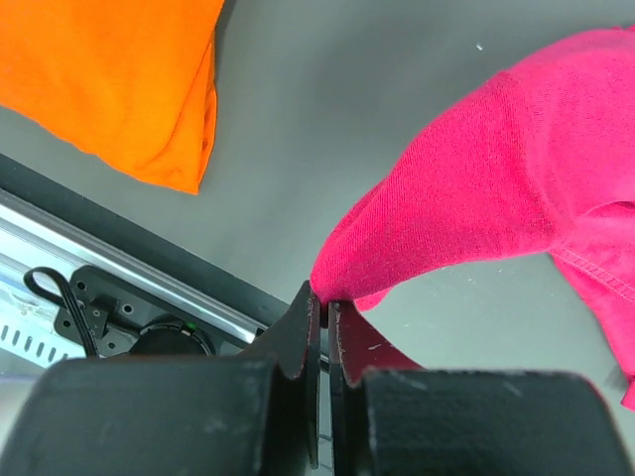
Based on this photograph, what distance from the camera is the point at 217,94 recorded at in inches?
10.36

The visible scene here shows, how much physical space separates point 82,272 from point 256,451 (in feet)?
1.08

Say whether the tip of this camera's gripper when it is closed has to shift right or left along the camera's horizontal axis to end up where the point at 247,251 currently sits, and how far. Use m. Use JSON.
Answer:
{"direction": "left", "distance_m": 0.059}

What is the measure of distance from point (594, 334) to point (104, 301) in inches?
15.67

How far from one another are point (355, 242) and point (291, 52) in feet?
0.56

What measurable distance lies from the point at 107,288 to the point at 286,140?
0.19 metres

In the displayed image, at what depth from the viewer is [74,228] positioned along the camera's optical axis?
1.009ft

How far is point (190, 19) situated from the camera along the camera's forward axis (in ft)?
0.72

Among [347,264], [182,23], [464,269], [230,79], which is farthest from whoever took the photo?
[464,269]

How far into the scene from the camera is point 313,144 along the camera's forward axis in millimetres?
271

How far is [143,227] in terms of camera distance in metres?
0.30

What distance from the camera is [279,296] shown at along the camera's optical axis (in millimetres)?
311

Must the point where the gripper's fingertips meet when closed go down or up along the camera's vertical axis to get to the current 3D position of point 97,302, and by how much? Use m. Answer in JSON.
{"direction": "down", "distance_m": 0.033}

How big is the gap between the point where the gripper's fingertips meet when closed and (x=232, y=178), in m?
0.16

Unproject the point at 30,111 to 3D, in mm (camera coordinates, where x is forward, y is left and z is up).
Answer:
(241, 184, 80)

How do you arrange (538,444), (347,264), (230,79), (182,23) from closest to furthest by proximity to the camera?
1. (538,444)
2. (347,264)
3. (182,23)
4. (230,79)

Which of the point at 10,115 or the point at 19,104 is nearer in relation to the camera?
the point at 19,104

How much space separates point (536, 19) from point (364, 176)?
0.14 m

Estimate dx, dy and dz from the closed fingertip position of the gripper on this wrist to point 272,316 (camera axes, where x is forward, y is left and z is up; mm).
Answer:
(176, 43, -46)

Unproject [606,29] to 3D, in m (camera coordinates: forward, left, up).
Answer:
(0.235, -0.174, 0.128)

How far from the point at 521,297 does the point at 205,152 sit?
26.2cm

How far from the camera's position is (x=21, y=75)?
0.767ft

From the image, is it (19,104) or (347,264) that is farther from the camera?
(19,104)

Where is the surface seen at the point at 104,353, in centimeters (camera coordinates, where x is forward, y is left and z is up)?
(32.6, 18.5, -9.8)

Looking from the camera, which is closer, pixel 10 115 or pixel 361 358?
pixel 361 358

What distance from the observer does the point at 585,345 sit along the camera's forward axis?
0.31 metres

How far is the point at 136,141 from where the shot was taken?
24.5 centimetres
